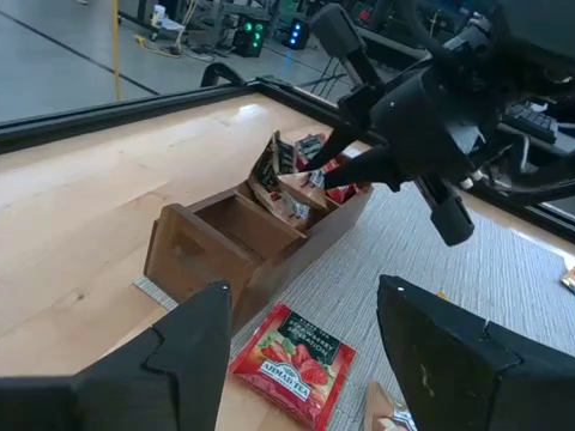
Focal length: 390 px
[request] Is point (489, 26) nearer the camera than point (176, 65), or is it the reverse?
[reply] Of point (489, 26) and point (176, 65), the shallower in depth is point (489, 26).
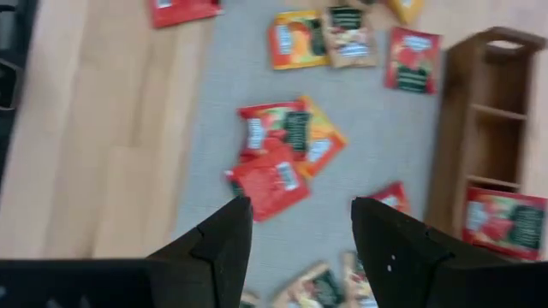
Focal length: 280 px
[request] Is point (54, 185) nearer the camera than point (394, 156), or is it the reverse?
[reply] Of point (54, 185) and point (394, 156), the shallower in depth is point (54, 185).
